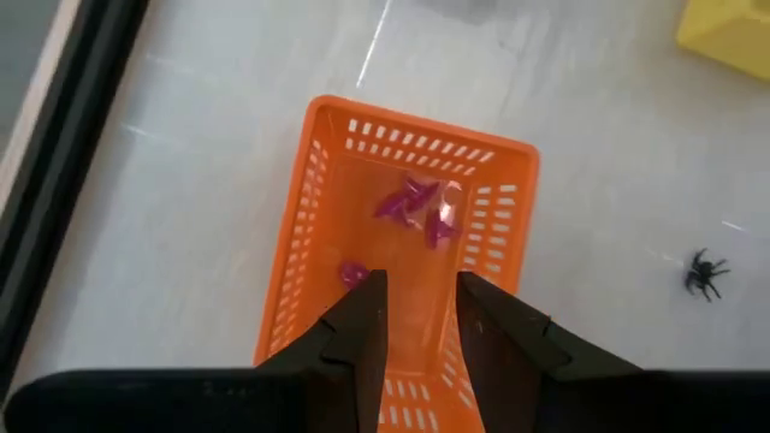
Input: Give the vertical distance between the gripper's pointing direction and the orange basket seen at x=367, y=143 in the hand-mounted camera view. In millimetres, please. Roughly is fine. Reply in plain English.
Output: 23 mm up.
Input: For alignment with the orange basket, is a rightward move of the end effector required? Yes or no?
Output: no
Input: What's the along-axis gap between the gripper tips and the orange basket (millimetres)? Roughly is fine. Reply in plain English.
Output: 116 mm.
Input: Measure the gap from the fingertips to the black plastic spider. In millimetres, please. Roughly is fine. Reply in plain English.
Output: The gap is 254 mm.
